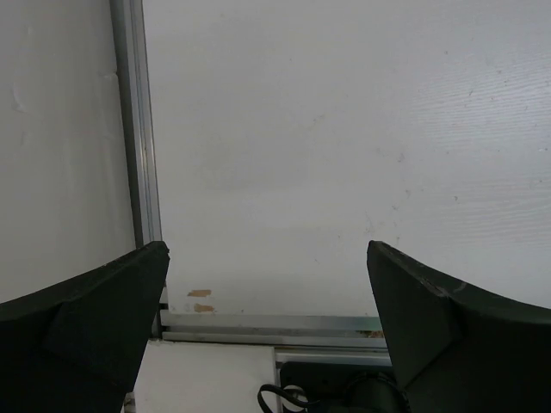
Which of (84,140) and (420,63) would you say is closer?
(420,63)

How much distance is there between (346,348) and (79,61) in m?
0.462

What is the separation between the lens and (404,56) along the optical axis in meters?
0.319

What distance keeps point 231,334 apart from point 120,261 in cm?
30.7

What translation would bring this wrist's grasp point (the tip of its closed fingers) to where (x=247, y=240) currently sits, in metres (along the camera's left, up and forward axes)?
(0.028, -0.017, 0.231)

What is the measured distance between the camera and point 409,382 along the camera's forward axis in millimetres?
103

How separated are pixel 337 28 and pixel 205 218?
0.248 meters

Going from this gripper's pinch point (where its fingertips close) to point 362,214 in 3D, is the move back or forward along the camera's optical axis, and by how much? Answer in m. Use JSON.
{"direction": "forward", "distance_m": 0.194}

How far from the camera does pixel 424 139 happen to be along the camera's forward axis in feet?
1.043

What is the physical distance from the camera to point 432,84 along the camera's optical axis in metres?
0.313

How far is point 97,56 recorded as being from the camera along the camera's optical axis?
17.35 inches

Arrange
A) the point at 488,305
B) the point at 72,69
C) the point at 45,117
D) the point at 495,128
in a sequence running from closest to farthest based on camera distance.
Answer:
the point at 488,305 < the point at 495,128 < the point at 45,117 < the point at 72,69

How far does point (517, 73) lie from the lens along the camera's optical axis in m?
0.293

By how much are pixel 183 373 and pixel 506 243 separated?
0.379 m

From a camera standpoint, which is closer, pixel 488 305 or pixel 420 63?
pixel 488 305

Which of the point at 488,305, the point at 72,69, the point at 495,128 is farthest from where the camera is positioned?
the point at 72,69

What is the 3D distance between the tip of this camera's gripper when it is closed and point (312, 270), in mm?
221

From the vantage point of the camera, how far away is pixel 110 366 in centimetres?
10.2

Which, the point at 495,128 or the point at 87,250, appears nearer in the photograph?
the point at 495,128

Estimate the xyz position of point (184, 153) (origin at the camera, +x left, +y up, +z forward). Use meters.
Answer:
(0.110, 0.068, 0.398)

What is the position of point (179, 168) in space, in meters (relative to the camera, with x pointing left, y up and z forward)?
(0.117, 0.051, 0.401)

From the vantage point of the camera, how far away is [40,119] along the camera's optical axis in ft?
1.158

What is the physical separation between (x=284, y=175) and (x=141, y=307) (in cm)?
25.8

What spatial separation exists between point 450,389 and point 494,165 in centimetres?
28.7

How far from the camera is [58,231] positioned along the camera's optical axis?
364 millimetres

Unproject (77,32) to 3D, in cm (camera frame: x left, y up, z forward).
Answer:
(24.7, 22.1, 41.2)

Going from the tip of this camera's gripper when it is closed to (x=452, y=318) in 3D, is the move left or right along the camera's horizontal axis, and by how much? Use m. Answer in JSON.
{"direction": "right", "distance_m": 0.046}
